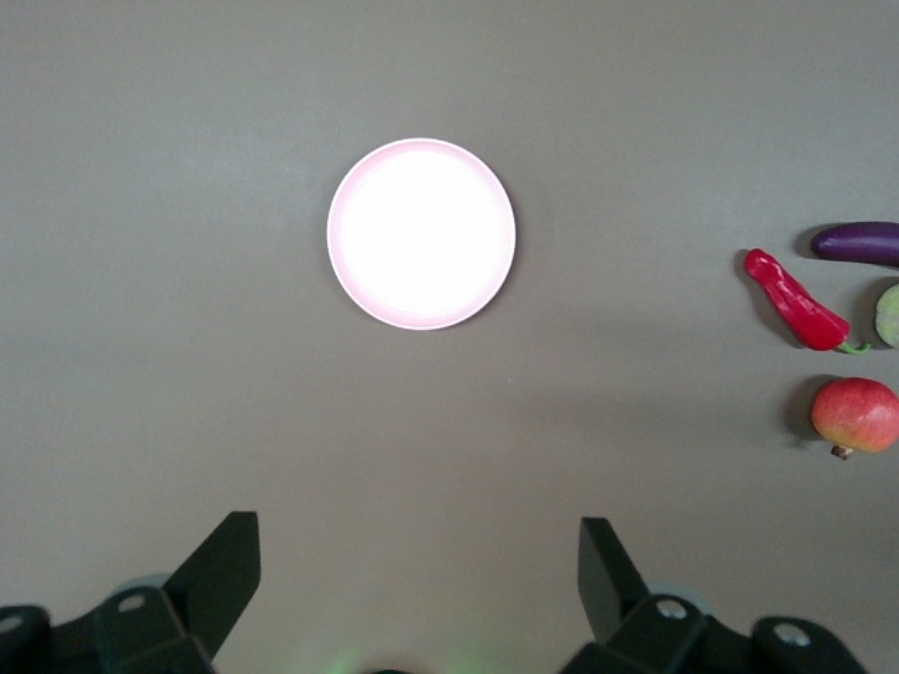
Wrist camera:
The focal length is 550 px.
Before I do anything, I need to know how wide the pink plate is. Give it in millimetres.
197 mm
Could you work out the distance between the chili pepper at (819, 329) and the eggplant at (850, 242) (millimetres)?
93 mm
